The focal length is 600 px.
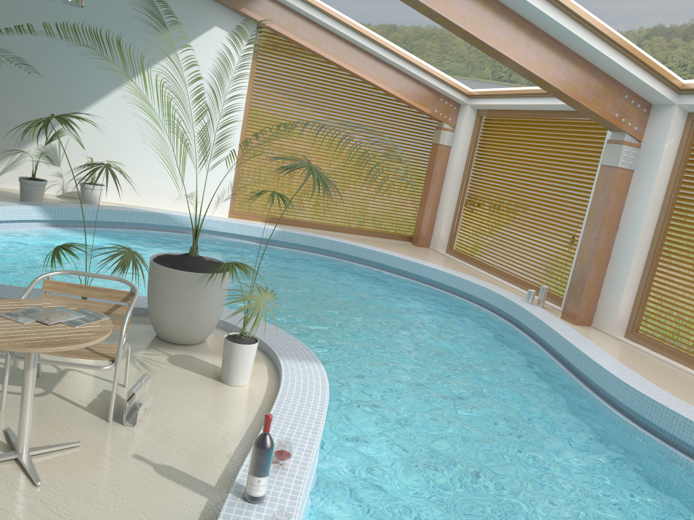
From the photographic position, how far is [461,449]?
4.55 m

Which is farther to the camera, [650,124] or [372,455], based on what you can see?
[650,124]

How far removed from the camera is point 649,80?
7240mm

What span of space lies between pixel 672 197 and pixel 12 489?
7.72m

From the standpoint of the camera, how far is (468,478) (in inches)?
163

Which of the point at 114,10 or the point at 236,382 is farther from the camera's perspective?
the point at 114,10

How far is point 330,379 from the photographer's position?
5419 mm

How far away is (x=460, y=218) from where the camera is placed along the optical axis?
12.6 m

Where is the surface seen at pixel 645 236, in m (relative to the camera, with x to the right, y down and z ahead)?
(3.88, -0.30, 7.80)

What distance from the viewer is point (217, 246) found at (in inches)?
404

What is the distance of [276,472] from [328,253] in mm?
8192

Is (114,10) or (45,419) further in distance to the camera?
(114,10)

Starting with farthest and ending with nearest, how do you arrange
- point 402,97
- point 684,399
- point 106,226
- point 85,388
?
point 402,97, point 106,226, point 684,399, point 85,388

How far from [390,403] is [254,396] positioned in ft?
4.70

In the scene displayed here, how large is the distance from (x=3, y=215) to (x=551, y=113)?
8.61 m

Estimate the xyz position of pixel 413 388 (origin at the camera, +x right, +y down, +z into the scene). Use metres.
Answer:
(0.62, 1.20, 5.57)

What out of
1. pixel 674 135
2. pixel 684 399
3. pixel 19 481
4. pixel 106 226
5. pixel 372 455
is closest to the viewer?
pixel 19 481

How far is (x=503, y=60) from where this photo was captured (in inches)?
282

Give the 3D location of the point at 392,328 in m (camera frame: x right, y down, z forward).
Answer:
(0.56, 0.84, 7.40)

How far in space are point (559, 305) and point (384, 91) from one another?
213 inches

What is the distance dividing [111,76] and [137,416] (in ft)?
28.1

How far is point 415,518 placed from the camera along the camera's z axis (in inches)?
141

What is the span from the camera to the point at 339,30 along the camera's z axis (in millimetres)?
10885
